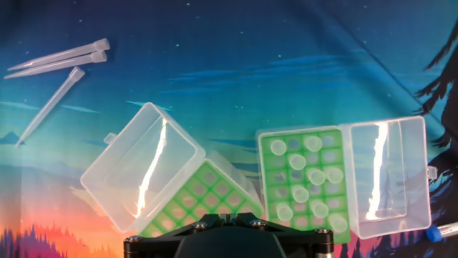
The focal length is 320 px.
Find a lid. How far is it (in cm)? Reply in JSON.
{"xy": [148, 161], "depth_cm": 47.4}
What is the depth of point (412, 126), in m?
0.38
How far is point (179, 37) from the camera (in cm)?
46.3
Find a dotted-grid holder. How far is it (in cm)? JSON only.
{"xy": [303, 168], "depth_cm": 33.1}
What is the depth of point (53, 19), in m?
0.46
